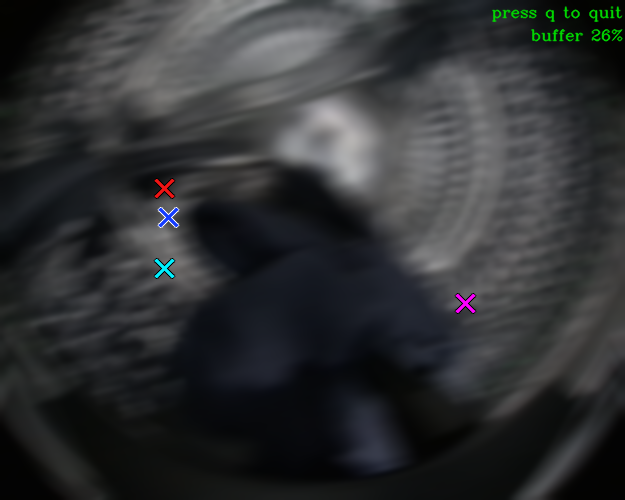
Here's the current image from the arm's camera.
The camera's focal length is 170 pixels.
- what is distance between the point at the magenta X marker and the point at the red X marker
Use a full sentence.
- Measured in 3D, the distance from the point at the magenta X marker to the point at the red X marker is 39.7 centimeters.
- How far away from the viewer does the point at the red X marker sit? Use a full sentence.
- The point at the red X marker appears at a camera distance of 13.5 centimeters.
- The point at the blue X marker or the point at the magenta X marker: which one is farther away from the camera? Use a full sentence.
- Given the point at the blue X marker and the point at the magenta X marker, the farther one from the lens is the point at the magenta X marker.
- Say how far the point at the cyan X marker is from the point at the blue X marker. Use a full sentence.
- As the crow flies, the point at the cyan X marker to the point at the blue X marker is 7.0 centimeters.
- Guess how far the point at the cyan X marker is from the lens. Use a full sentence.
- The z-distance from the camera to the point at the cyan X marker is 17.5 centimeters.
